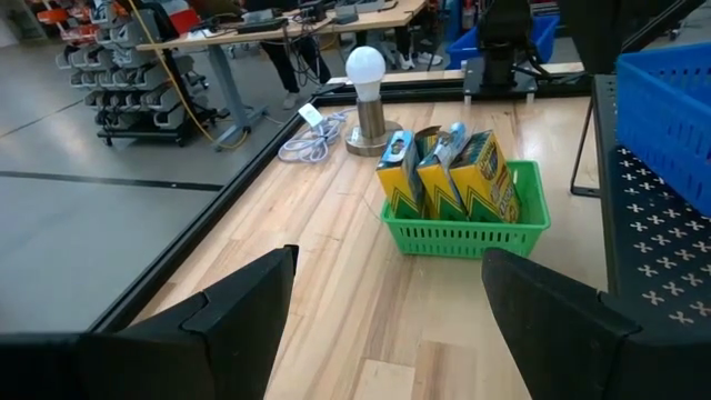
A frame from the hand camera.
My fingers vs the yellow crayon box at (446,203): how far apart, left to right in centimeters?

7.5 centimeters right or so.

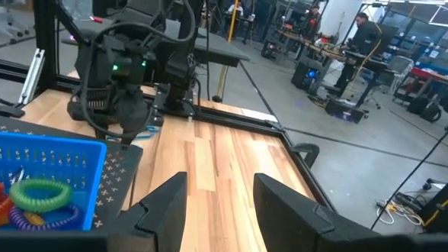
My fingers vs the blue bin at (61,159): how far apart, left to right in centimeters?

14.8 centimeters left or so.

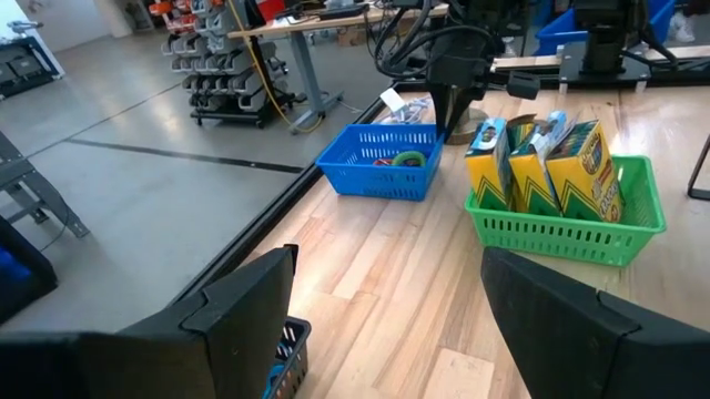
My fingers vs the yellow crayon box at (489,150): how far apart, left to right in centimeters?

10.9 centimeters right or so.

